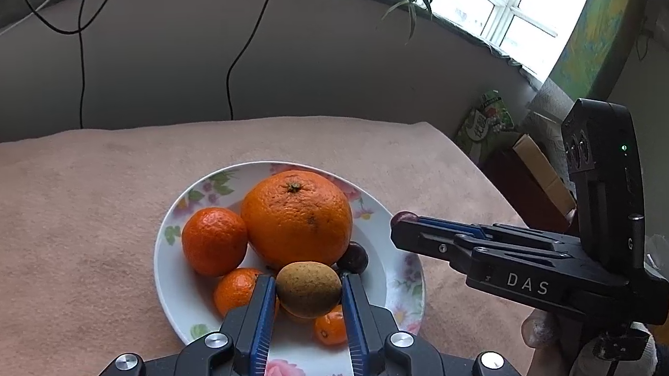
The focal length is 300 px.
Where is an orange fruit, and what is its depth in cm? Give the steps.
Location: (296, 217)
Edge pixels: (244, 221), (352, 215)
Size in the image = √((352 - 244)² + (221 - 215)²) = 108 px
True size ≈ 6.7 cm
Distance from the camera = focal length · true size / size in the image = 300 · 6.7 / 108 = 18.6 cm
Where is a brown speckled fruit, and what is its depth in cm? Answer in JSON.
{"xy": [308, 288], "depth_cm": 11.6}
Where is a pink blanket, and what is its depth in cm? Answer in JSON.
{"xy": [73, 248], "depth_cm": 16.7}
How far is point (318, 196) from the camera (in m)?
0.18
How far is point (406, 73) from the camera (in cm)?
56.7
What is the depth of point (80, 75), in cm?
29.7
